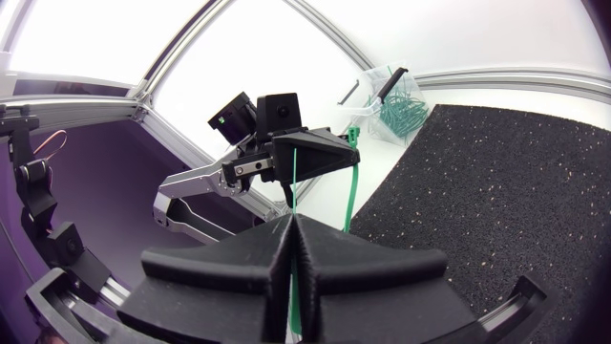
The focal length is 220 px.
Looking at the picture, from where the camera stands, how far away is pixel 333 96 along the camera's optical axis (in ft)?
2.790

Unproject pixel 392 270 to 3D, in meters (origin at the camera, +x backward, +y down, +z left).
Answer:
(-0.040, 0.024, -0.021)

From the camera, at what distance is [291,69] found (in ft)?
2.609

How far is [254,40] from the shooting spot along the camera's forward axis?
74.1cm

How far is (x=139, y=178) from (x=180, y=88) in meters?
1.509

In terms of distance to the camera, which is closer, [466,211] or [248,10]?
[466,211]

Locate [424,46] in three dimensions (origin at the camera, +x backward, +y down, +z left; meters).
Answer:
(-0.501, -0.344, -0.383)

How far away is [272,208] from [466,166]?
0.712 m

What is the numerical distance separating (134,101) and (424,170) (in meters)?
0.930

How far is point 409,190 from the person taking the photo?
1.412 feet

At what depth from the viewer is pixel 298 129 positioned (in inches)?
9.77

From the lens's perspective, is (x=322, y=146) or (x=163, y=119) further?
(x=163, y=119)

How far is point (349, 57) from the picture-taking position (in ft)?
2.694

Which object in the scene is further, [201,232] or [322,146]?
[201,232]

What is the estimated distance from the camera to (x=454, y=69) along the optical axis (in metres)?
0.469

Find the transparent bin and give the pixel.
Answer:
(396, 96)

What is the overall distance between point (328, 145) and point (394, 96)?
43.6cm

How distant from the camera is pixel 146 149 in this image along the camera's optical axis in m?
2.100
